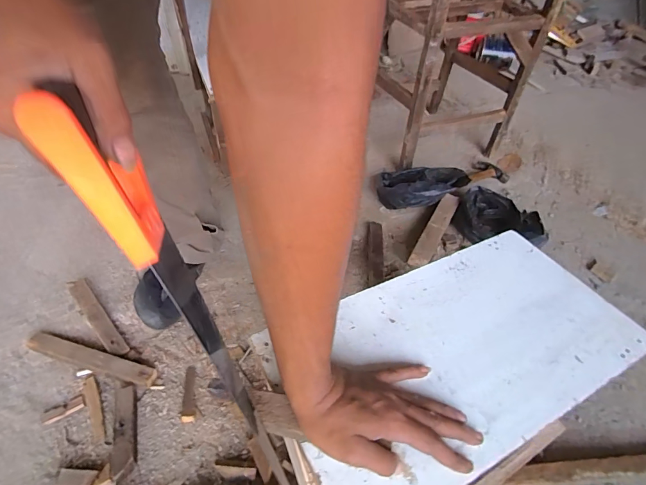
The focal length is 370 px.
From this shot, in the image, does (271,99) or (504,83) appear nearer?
(271,99)

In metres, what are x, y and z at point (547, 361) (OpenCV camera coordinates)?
(0.246, 0.133, 0.407)

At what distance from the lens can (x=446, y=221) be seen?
905 millimetres

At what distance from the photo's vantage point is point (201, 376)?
0.628 metres

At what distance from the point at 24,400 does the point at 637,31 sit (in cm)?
275.9

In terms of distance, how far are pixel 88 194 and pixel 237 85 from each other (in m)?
0.105

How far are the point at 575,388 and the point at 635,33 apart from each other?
7.580 ft

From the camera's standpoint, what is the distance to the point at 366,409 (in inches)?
11.83

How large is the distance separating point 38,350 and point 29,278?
0.627 feet

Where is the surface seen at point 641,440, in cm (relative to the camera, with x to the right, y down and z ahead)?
(51.8, 32.5, 60.2)

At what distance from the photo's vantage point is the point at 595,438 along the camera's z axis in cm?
60.2

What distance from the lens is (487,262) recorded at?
0.519 meters

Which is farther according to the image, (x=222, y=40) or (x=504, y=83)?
(x=504, y=83)

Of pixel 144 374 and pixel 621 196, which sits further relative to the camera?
pixel 621 196

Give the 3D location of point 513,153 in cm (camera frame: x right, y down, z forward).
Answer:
(58.2, -26.9, 117.4)

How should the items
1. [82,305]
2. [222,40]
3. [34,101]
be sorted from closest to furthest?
[222,40] → [34,101] → [82,305]

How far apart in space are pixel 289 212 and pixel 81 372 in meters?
0.633

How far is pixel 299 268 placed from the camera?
8.14 inches

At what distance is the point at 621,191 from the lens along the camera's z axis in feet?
3.464

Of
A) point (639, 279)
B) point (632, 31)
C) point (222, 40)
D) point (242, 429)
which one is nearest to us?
point (222, 40)

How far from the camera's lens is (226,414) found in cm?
58.9

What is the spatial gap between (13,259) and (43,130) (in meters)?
0.812

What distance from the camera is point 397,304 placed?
0.452 meters
